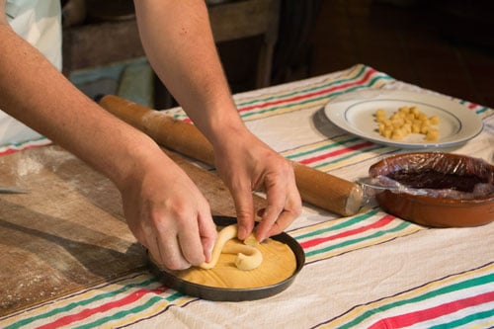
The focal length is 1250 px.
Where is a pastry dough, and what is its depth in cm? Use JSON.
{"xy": [246, 279], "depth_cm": 155.5}
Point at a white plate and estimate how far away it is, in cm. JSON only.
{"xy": [391, 100], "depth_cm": 215.5}
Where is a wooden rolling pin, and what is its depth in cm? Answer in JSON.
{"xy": [204, 152], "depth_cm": 191.1}
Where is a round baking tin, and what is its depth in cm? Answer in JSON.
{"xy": [232, 291], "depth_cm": 152.2}
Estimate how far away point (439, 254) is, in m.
1.668
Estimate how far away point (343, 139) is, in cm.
203.9
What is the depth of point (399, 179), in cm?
179.9
